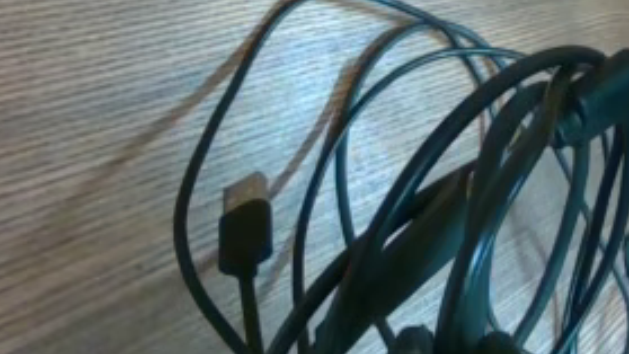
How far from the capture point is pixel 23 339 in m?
0.211

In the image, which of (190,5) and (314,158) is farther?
(314,158)

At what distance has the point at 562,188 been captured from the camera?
14.97 inches

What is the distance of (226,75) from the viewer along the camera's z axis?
24.9 centimetres

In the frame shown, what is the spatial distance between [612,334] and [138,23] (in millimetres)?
321

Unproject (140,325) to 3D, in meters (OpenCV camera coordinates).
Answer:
(-0.049, 0.043, 0.232)

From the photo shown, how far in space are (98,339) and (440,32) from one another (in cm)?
18.3

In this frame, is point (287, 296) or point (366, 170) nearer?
point (287, 296)

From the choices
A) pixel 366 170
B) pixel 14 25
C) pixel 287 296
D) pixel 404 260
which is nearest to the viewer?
pixel 404 260

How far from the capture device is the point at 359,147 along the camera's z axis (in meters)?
0.286

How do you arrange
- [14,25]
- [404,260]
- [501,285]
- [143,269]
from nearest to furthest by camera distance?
[404,260] < [14,25] < [143,269] < [501,285]

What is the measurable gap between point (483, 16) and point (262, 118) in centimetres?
13.7

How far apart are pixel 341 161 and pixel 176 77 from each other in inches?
2.80

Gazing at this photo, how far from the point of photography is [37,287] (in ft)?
0.700

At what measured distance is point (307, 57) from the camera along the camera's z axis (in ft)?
0.886

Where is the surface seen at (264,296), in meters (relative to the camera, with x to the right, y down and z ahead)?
(-0.015, 0.040, 0.259)

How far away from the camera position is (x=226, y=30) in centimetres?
24.9

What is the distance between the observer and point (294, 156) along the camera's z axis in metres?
0.267

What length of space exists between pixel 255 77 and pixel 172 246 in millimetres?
62

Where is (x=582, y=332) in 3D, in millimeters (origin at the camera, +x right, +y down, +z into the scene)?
(147, 87, 392)

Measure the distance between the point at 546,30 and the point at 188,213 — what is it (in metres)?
0.225

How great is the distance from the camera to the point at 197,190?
0.795ft
